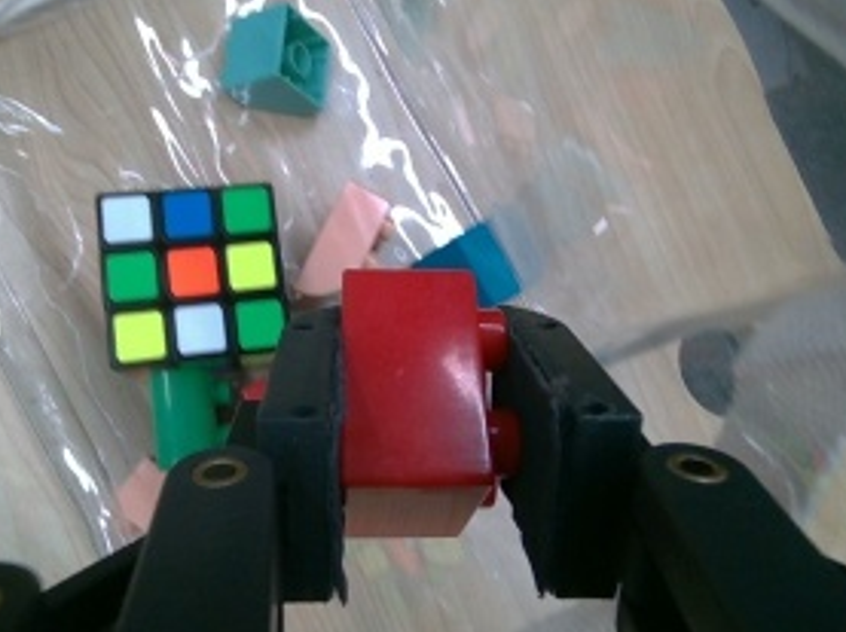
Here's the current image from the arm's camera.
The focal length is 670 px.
In pixel coordinates with the origin at the top-left and y increasing downward, which has the larger y value: the colour cube at column 193, row 282 or the teal block at column 279, row 50?
the colour cube

Sweeping sideways from the photo's centre, which direction gets you to the edge without ever passing the colour cube at column 193, row 282, left or right?
right

